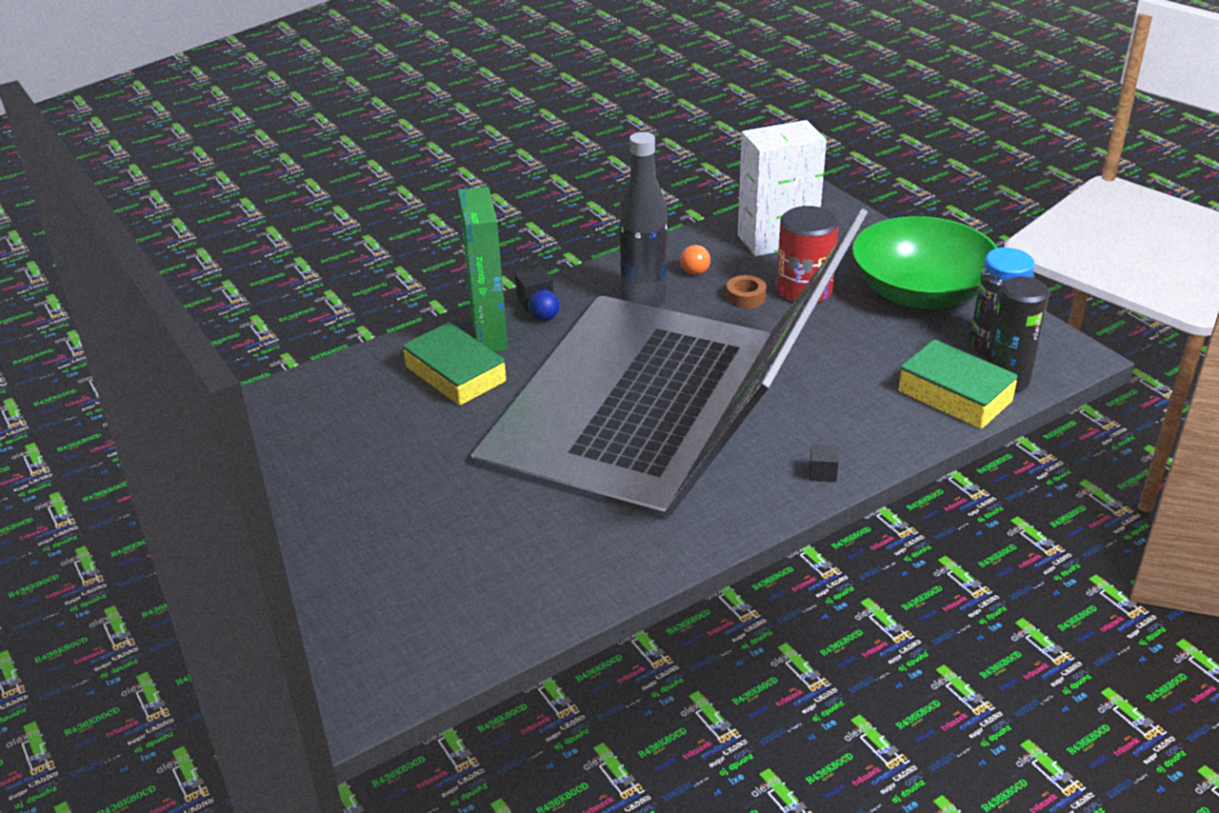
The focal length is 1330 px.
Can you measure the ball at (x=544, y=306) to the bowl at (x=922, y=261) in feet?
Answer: 1.7 feet.
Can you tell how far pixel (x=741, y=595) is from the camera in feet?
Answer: 8.3 feet.
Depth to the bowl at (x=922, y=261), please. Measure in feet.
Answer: 5.9 feet.
